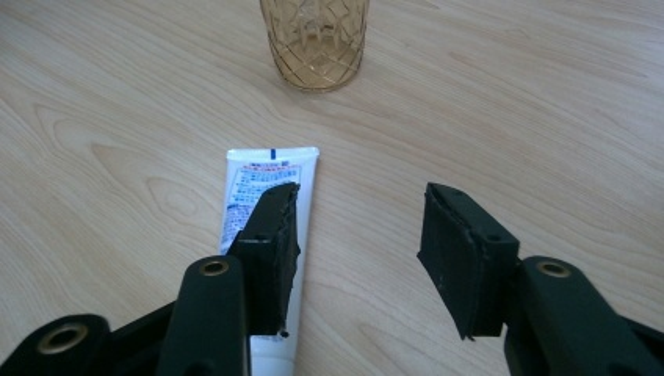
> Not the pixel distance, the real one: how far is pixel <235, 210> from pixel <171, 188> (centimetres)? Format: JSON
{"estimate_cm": 5.3}
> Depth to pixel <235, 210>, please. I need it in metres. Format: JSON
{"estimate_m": 0.205}
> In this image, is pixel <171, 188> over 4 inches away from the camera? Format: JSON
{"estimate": true}
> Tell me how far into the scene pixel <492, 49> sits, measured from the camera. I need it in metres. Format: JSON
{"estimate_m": 0.285}
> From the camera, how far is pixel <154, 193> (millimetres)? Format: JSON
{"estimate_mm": 222}
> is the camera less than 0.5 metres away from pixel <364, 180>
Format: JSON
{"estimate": true}
